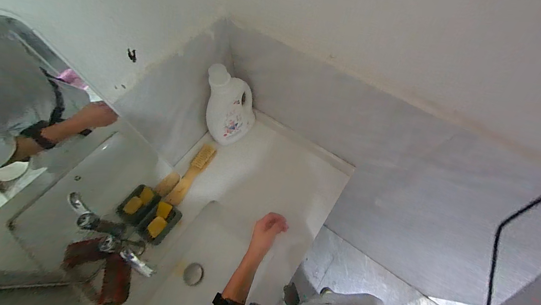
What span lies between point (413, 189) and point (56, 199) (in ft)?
4.964

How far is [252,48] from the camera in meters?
0.615

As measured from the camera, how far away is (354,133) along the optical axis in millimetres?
648

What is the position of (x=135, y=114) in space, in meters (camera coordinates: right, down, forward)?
(-0.317, -0.089, 0.531)

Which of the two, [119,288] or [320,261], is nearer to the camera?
[119,288]

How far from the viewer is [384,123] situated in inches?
22.22

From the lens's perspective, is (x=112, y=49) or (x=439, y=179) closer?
(x=112, y=49)

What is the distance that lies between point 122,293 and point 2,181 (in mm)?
1529

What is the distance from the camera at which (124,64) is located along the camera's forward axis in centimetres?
45.5

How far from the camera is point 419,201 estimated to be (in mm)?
1115

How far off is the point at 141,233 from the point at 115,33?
1.779 feet

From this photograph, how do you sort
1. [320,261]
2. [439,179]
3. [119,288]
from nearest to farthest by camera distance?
[119,288] → [439,179] → [320,261]

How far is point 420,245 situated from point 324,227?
1.618 feet

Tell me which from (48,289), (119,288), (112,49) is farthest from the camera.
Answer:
(119,288)

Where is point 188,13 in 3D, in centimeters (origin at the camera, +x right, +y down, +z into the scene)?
(-18.3, -31.1, 50.8)

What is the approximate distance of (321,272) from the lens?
4.287ft

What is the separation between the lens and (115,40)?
16.69 inches

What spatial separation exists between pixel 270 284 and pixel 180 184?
0.411 meters

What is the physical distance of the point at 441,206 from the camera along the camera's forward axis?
3.393 ft

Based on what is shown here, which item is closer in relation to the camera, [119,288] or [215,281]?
[119,288]

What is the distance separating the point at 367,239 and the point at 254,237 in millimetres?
1021

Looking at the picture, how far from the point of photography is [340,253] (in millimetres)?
1345

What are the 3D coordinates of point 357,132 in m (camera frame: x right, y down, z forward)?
(0.244, -0.057, 0.638)
